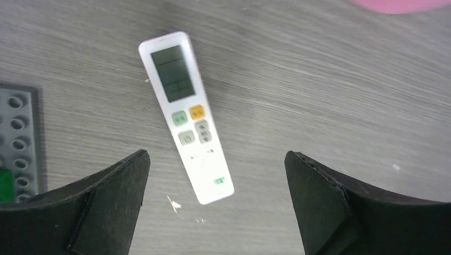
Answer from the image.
The remote @ (166,52) right of the gripper?
no
Compute the distance along the gripper's forward axis from the finger tips to the remote @ (166,52). Reply in plain English.
59 millimeters along the approach axis.
